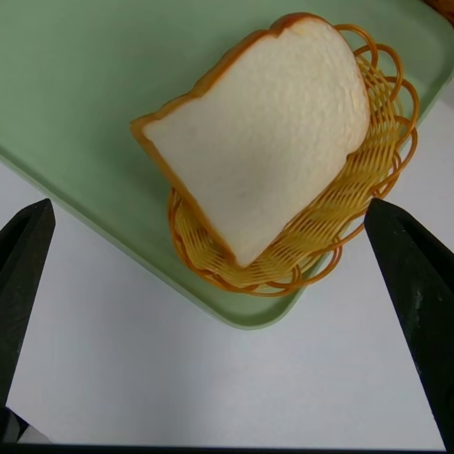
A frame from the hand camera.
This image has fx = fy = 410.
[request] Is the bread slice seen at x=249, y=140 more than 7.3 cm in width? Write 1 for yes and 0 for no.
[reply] 1
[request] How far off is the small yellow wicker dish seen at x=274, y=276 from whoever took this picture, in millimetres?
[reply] Depth: 247 mm.
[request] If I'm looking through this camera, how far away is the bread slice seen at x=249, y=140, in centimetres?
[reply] About 22.8 cm.
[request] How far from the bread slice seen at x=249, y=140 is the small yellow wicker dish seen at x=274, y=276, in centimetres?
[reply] That's roughly 8.2 cm.
